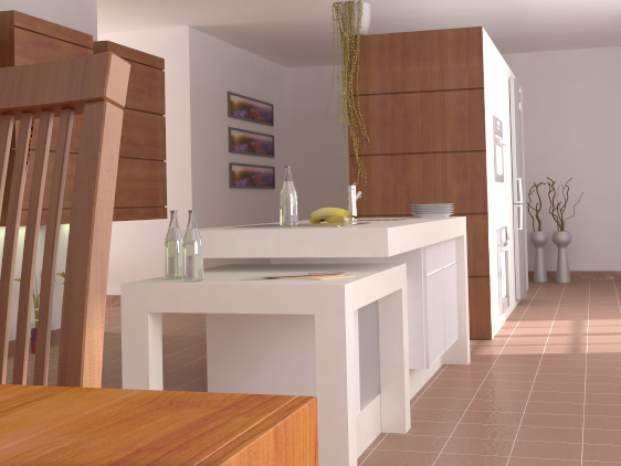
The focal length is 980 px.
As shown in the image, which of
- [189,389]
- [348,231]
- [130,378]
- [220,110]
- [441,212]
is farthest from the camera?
[220,110]

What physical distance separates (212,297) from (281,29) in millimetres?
6209

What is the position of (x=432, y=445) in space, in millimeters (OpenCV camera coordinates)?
(441, 768, 3629)

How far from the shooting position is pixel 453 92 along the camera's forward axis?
248 inches

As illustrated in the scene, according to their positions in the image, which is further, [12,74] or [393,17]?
[393,17]

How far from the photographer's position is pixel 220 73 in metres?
9.37

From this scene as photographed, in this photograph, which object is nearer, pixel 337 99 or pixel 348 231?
pixel 348 231

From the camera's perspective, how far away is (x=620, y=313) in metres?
7.60

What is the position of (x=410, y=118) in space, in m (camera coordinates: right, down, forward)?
(0.65, -0.75, 6.38)

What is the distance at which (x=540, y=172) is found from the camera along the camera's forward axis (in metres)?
10.8

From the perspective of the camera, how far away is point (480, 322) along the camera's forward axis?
6.31 m

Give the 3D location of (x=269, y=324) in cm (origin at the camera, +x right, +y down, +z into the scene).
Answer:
(-15, 32, 351)

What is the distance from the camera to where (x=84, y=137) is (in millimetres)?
1063

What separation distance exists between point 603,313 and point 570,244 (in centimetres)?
317

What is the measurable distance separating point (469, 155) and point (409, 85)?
0.60 meters

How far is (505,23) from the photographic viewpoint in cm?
893

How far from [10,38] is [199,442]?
16.8 ft

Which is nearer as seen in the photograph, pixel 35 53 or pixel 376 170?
pixel 35 53

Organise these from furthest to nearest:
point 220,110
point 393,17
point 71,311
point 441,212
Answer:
1. point 220,110
2. point 393,17
3. point 441,212
4. point 71,311

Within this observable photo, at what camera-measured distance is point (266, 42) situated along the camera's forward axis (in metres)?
9.61

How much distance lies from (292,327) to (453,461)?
0.71 metres

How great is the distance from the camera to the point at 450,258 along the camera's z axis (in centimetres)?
508

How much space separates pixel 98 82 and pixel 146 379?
2.17 metres
